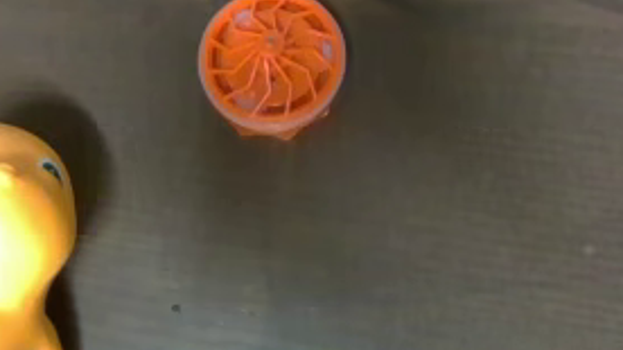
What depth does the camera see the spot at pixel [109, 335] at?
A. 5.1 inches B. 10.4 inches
B. 10.4 inches
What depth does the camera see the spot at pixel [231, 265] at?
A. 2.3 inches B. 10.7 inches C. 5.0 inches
B. 10.7 inches
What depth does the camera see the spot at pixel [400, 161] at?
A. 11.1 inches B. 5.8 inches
A. 11.1 inches
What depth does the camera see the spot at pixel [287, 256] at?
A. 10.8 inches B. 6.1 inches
A. 10.8 inches
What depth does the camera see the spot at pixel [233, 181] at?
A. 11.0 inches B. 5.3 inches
A. 11.0 inches
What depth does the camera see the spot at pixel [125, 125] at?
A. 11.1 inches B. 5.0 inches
A. 11.1 inches
